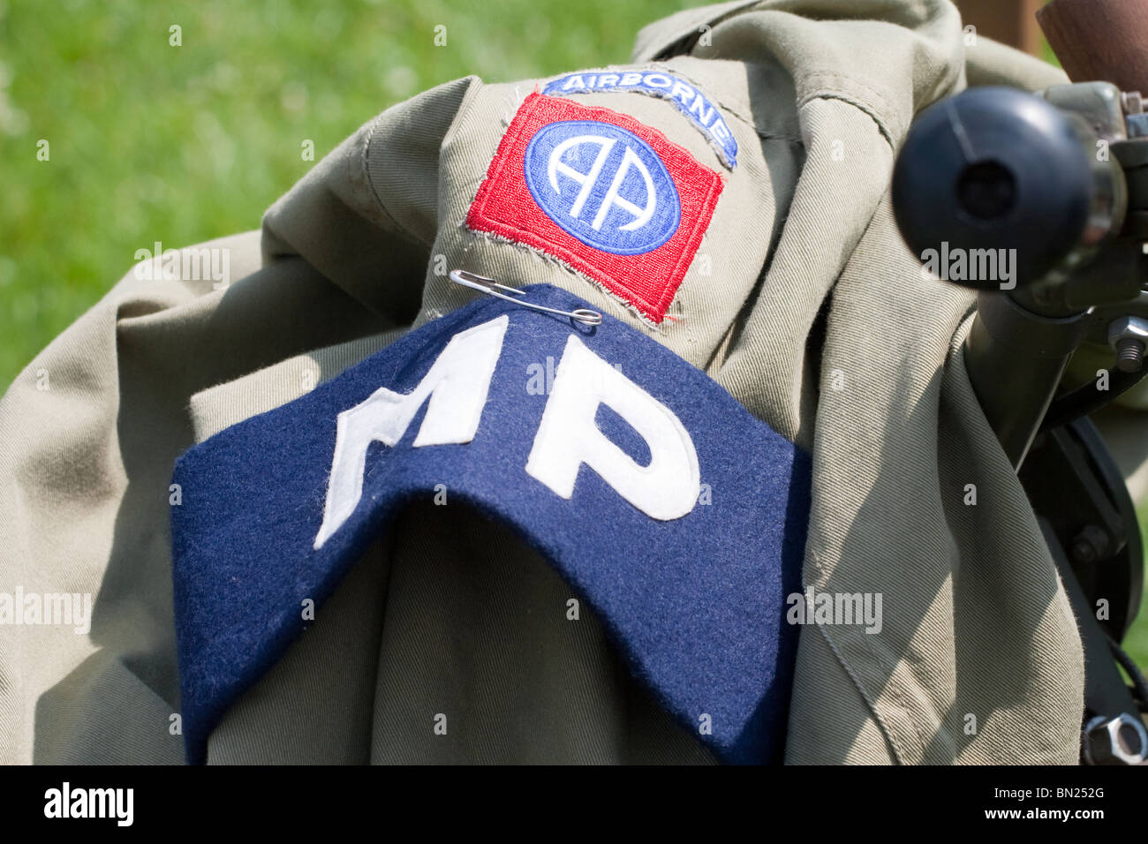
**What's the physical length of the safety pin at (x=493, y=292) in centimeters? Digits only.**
4.1

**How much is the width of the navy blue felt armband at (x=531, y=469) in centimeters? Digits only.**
10.0

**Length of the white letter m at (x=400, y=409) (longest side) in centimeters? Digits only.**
7.2

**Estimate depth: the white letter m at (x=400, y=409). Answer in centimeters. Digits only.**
47.4

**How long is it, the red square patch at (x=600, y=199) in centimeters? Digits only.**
6.0

